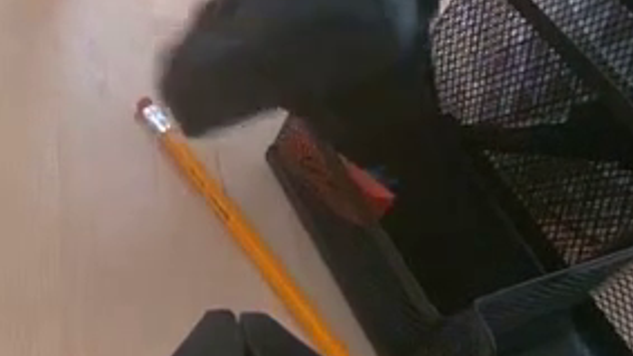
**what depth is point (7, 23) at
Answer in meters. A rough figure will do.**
Approx. 0.30 m.

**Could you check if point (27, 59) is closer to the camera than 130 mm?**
No.

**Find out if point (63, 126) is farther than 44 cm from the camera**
No.

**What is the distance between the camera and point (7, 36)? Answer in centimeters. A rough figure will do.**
Approx. 30 cm.

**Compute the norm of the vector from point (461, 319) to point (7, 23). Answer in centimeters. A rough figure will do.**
Approx. 22 cm.

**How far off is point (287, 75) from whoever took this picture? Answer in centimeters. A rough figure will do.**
Approx. 16 cm.

